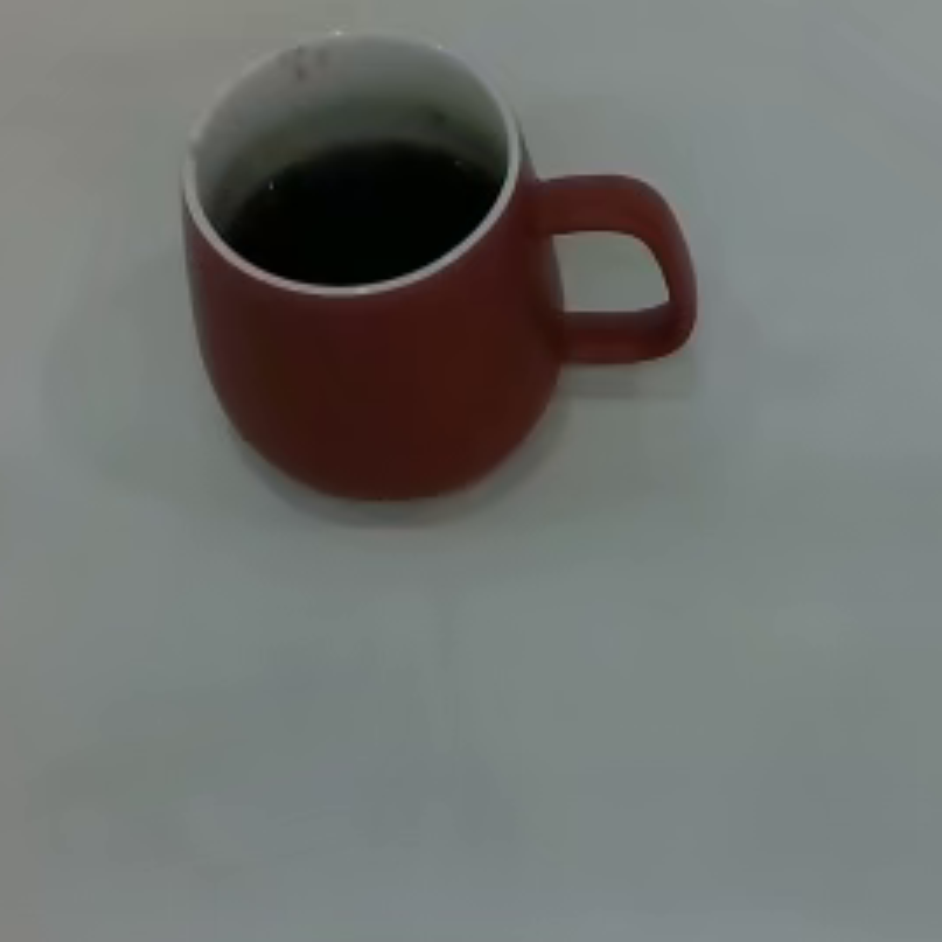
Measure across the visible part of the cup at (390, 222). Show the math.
True size ~ 11.3 cm
Endpoints: (280, 52), (526, 431)
Size in pixels = sqrt((526 - 280)**2 + (431 - 52)**2) = 452 px
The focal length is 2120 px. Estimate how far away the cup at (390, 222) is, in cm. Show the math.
Distance from the camera = focal length * true size / size in pixels = 2120 * 11.3 / 452 = 53.0 cm
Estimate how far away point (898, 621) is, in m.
0.550
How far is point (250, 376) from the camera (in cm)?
52.5
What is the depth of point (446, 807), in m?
0.525
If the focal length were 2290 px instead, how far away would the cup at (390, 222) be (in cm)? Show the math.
Distance from the camera = focal length * true size / size in pixels = 2290 * 11.3 / 452 = 57.2 cm
